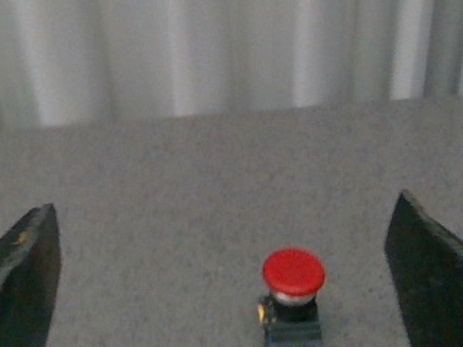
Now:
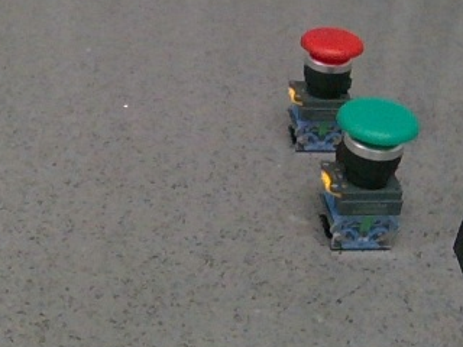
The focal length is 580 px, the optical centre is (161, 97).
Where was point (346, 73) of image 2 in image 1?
[311, 301]
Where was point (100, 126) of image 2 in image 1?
[81, 342]
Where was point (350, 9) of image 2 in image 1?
[339, 140]
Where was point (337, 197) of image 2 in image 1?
out of view
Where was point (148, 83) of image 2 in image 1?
[131, 272]
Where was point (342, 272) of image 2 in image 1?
out of view
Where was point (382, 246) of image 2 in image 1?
out of view
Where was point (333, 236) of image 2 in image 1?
out of view
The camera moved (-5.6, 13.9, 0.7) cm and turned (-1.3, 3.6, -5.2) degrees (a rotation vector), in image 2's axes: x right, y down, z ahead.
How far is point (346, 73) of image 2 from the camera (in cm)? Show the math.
Same point in image 1: (311, 301)
Lens distortion: small
Corrected for the turn = (311, 301) rotated by (1.3, -3.6, 5.2) degrees = (254, 295)
Disparity in y = 295 - 73 = 222 px
Pixels from centre = 295 - 97 = 198 px
Depth = (focal length · move down - pixels from centre · move ahead) / disparity = (580 · 13.9 - 198 · 0.7) / 222 = (8062 - 138.6) / 222 = 7923.4 / 222 = 35.7 cm
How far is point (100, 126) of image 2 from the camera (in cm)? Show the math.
Same point in image 1: (81, 342)
Lens distortion: small
Corrected for the turn = (81, 342) rotated by (1.3, -3.6, 5.2) degrees = (23, 320)
Disparity in y = 320 - 126 = 194 px
Pixels from centre = 320 - 97 = 223 px
Depth = (focal length · move down - pixels from centre · move ahead) / disparity = (580 · 13.9 - 223 · 0.7) / 194 = (8062 - 156.1) / 194 = 7905.9 / 194 = 40.8 cm
